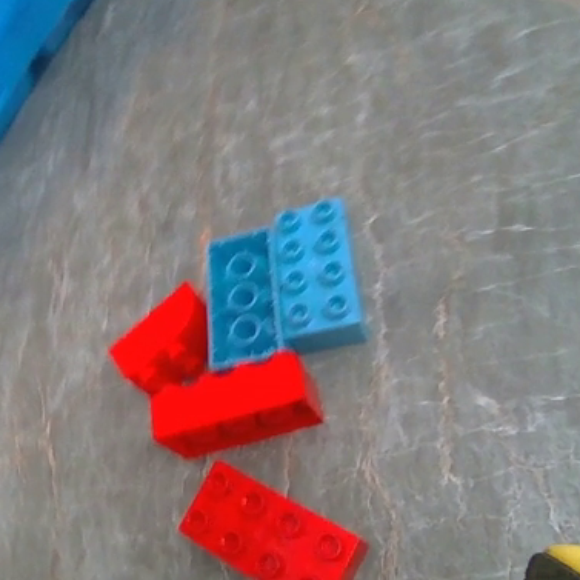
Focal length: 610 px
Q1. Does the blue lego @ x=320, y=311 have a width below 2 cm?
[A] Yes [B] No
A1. [B] No

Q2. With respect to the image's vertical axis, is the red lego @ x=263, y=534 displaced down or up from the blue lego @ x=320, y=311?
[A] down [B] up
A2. [A] down

